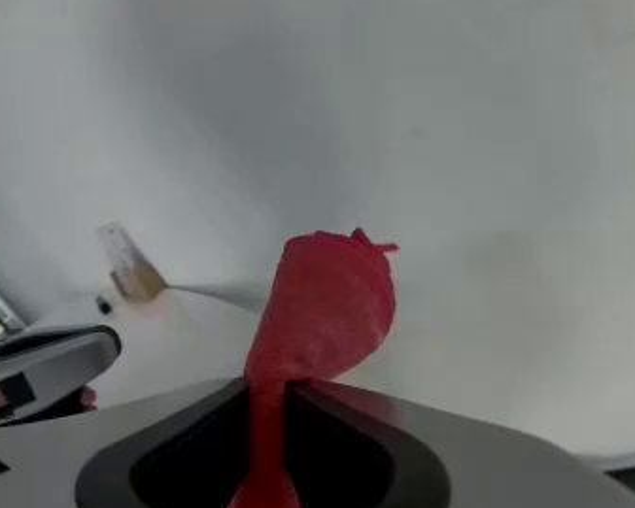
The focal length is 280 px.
* **the surface at (135,248) farther than the surface at (514,76) by (centimeters):** 25.7
* **the surface at (426,316) farther than the surface at (308,36) by (centimeters):** 13.7
* **the surface at (42,221) farther than the surface at (125,63) by (centimeters):** 27.4
* **the surface at (433,367) observed depth (centimeters):** 35.6
